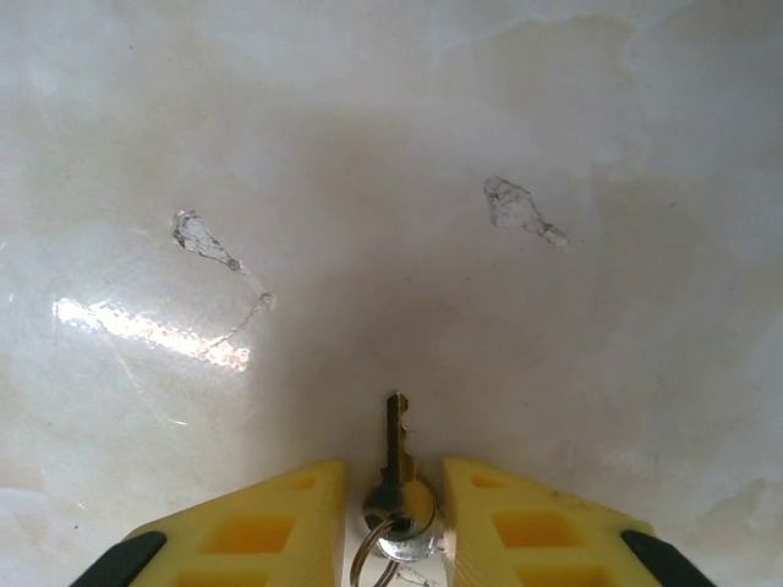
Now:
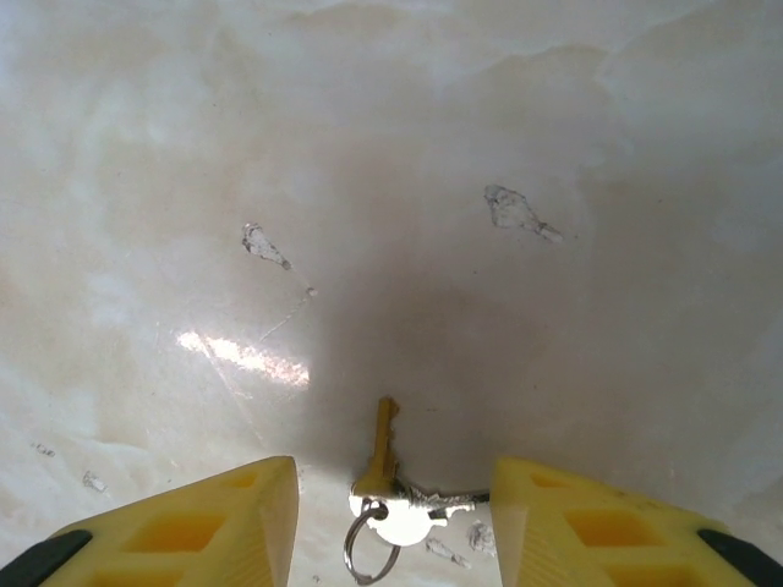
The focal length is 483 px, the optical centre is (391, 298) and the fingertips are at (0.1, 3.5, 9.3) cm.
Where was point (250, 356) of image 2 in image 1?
[185, 375]
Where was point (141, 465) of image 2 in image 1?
[35, 512]
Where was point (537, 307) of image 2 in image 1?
[534, 318]
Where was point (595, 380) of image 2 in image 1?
[587, 395]
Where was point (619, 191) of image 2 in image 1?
[633, 192]
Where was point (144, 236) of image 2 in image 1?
[29, 221]
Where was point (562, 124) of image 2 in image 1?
[578, 110]
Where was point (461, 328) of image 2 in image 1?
[448, 341]
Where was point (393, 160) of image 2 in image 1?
[376, 140]
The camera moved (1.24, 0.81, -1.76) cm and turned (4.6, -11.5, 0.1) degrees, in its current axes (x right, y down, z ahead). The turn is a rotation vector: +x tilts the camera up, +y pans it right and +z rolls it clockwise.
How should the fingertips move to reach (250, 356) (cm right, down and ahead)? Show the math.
Same point in image 1: (185, 375)
Lens distortion: small
Corrected for the turn = (185, 375) rotated by (-4.6, 11.5, -0.1) degrees = (290, 410)
Disparity in y = 410 - 356 = 54 px
Pixels from centre = 410 - 298 = 112 px
Depth = (focal length × move down - pixels from centre × move ahead) / disparity = (483 × 0.81 - 112 × (-1.76)) / 54 = (391.23 - (-197.12)) / 54 = 588.35 / 54 = 10.9 cm
Right of the camera = (x - centre x) × depth / focal length = (250 - 391) × 10.9 / 483 = -3.2 cm
Down from the camera = (y - centre y) × depth / focal length = (356 - 298) × 10.9 / 483 = 1.3 cm
Offset = (right, down, depth) - fingertips = (-3.2, 1.3, 10.9) - (0.1, 3.5, 9.3) = (-3.3, -2.2, 1.6) cm
Between the fingers? no
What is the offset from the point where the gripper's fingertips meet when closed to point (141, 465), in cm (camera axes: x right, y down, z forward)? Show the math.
Same point in image 1: (35, 512)
Lens distortion: small
Corrected for the turn = (35, 512) rotated by (-4.6, 11.5, -0.1) degrees = (158, 533)
Disparity in y = 533 - 465 = 68 px
Pixels from centre = 533 - 298 = 235 px
Depth = (focal length × move down - pixels from centre × move ahead) / disparity = (483 × 0.81 - 235 × (-1.76)) / 68 = (391.23 - (-413.6)) / 68 = 804.83 / 68 = 11.8 cm
Right of the camera = (x - centre x) × depth / focal length = (141 - 391) × 11.8 / 483 = -6.1 cm
Down from the camera = (y - centre y) × depth / focal length = (465 - 298) × 11.8 / 483 = 4.1 cm
Offset = (right, down, depth) - fingertips = (-6.1, 4.1, 11.8) - (0.1, 3.5, 9.3) = (-6.2, 0.6, 2.5) cm
Between the fingers? no
